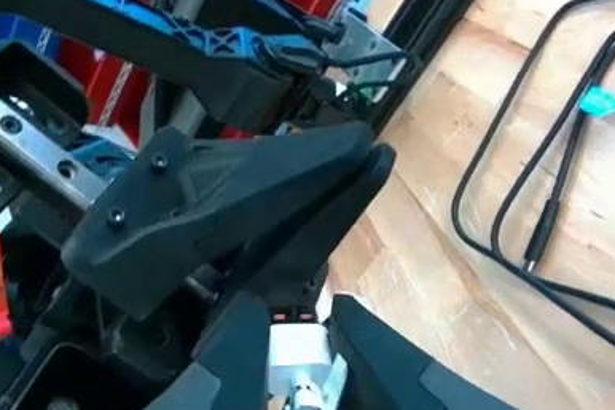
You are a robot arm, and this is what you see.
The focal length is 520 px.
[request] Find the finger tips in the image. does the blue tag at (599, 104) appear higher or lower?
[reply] The blue tag at (599, 104) is higher in the image.
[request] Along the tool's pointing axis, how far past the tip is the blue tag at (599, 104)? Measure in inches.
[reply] Approximately 7.6 inches.
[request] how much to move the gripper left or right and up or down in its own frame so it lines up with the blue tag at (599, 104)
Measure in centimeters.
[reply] Move the gripper 18.0 centimeters right and 2.3 centimeters up.
